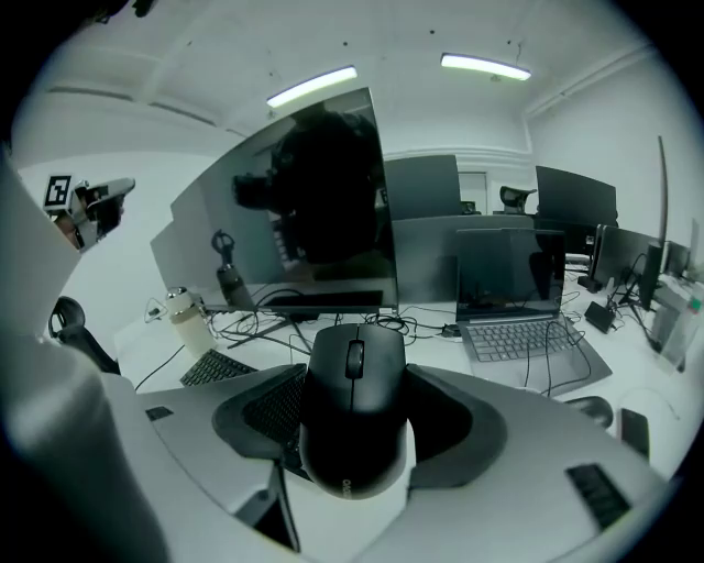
does the point at x=411, y=285 exceed 20 centimetres in distance from the camera Yes.
I'm trying to tell which is farther from the camera, the point at x=215, y=254 or the point at x=361, y=258. The point at x=215, y=254.
Is the point at x=463, y=344 at less than 10 centimetres from the camera? No.
From where this photo was taken, how far away is the point at x=376, y=145? Around 20.1 centimetres.
Along the viewing direction, how far away is the point at x=289, y=251? Around 30.2 centimetres.
